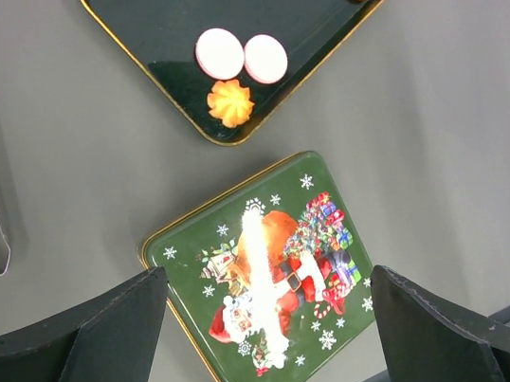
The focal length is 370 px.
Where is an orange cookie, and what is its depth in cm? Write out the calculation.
Position in the image: (229, 103)
Edges: (211, 89), (249, 116)
Size in the image = sqrt((249 - 211)**2 + (116 - 89)**2) = 47 px
Actual size ~ 4.1 cm
Depth = focal length * actual size / size in the image = 370 * 4.1 / 47 = 32.3 cm
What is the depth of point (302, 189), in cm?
30.8
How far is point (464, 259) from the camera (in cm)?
48.6
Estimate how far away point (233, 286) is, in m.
0.281
